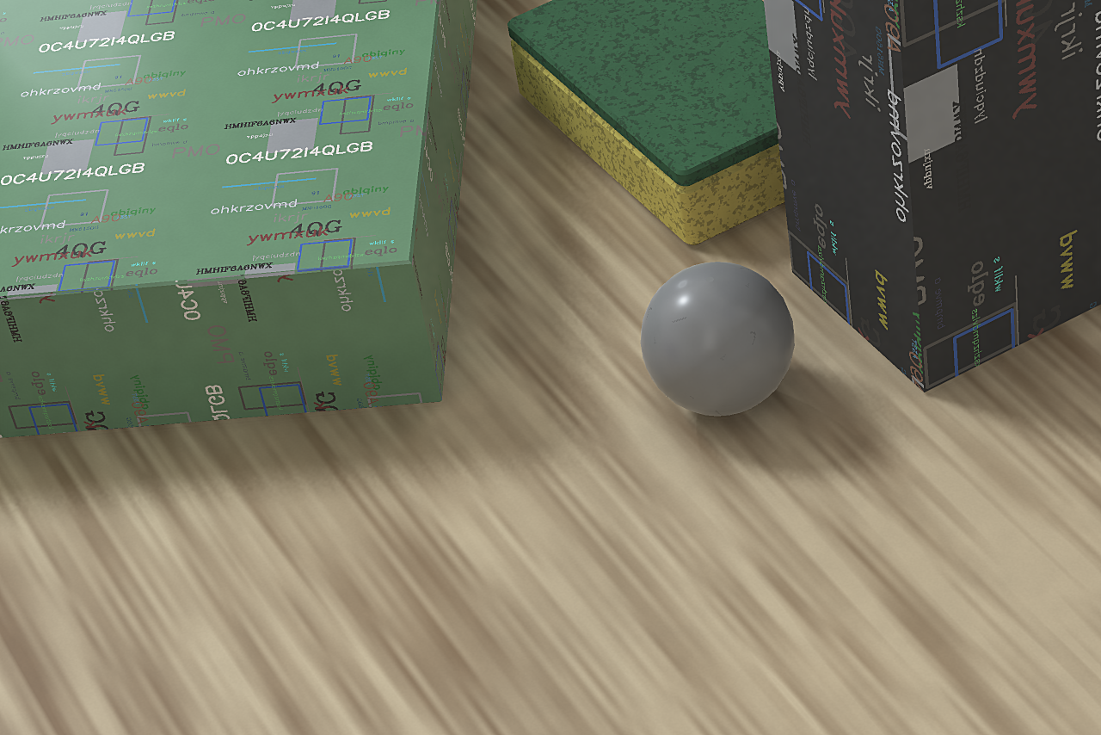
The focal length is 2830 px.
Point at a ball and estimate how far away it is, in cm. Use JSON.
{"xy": [717, 338], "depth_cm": 76.5}
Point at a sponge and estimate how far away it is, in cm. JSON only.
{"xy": [661, 101], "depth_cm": 86.2}
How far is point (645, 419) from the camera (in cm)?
79.8
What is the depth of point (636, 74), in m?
0.87
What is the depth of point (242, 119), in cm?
84.4
